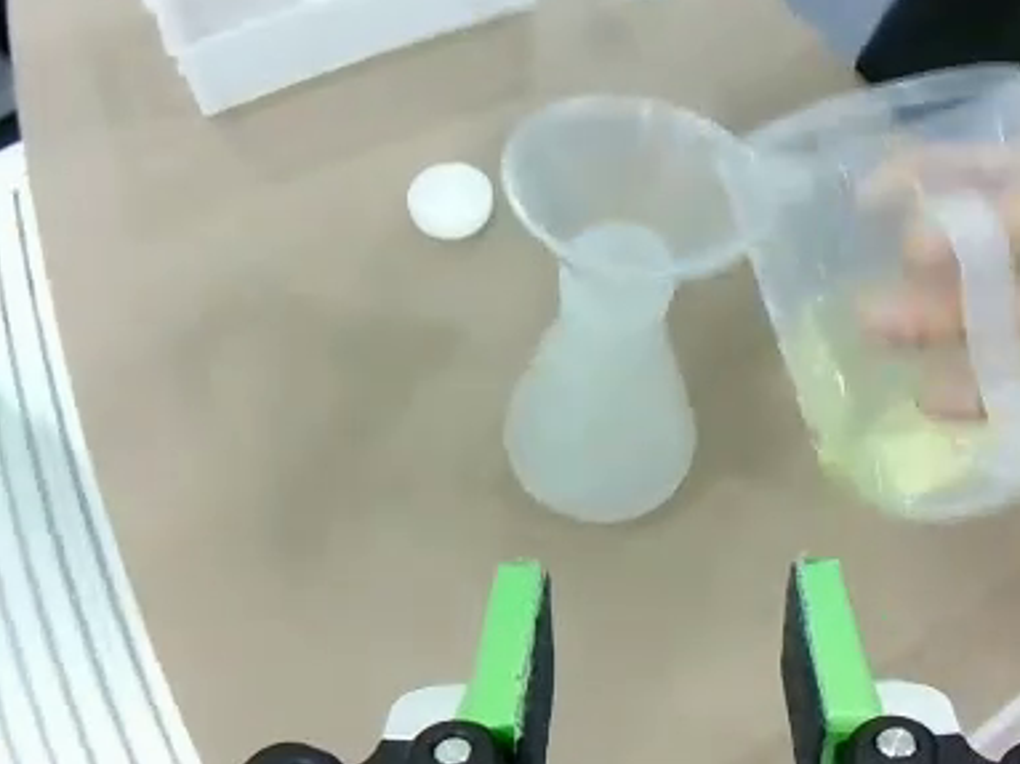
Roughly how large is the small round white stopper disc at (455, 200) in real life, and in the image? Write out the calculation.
True span ~ 5.3 cm
Edges: (408, 200), (491, 200)
Apparent span = 491 - 408 = 83 px
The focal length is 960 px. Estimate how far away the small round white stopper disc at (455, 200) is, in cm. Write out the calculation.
Distance = focal length * true span / apparent span = 960 * 5.3 / 83 = 61.3 cm
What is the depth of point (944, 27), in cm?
61.9
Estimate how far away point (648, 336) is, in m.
0.400
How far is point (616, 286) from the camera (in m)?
0.367
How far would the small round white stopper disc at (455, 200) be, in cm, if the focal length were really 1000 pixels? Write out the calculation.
Distance = focal length * true span / apparent span = 1000 * 5.3 / 83 = 63.9 cm
